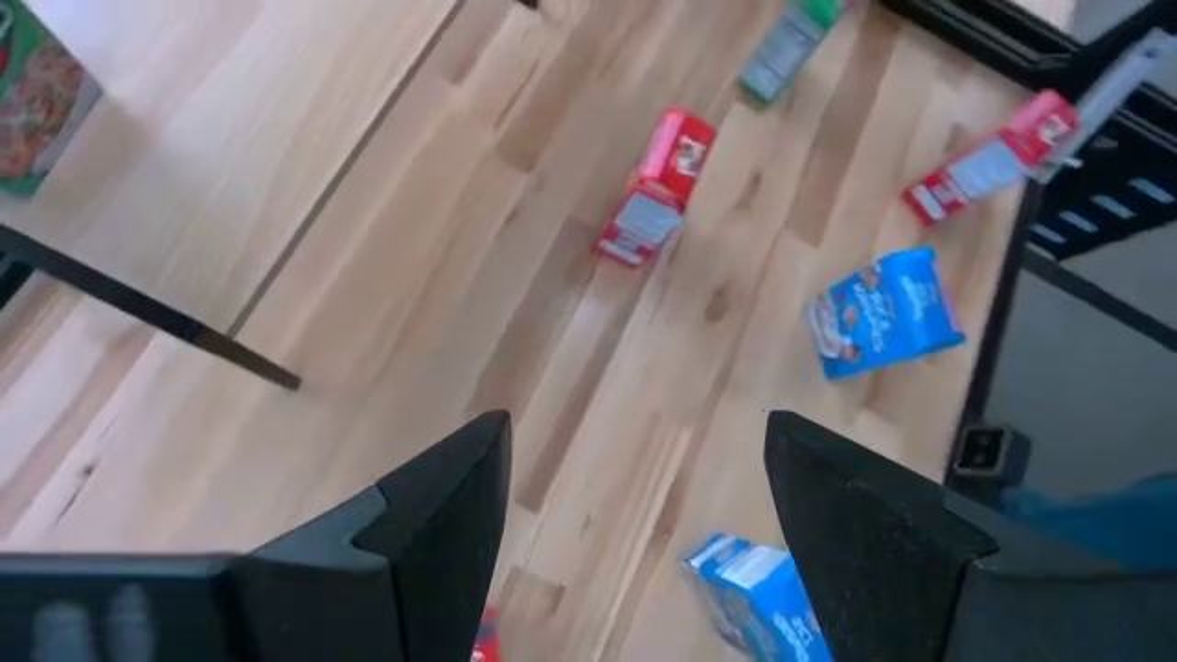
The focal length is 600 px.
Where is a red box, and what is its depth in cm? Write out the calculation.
Location: (999, 162)
Edges: (980, 142), (1010, 184)
Apparent span = sqrt((1010 - 980)**2 + (184 - 142)**2) = 52 px
Physical span ~ 4.3 cm
Depth = focal length * physical span / apparent span = 600 * 4.3 / 52 = 49.6 cm
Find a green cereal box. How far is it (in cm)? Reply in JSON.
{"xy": [50, 92], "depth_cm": 29.0}
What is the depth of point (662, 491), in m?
0.480
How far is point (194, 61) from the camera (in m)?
0.331
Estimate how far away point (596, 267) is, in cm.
51.0
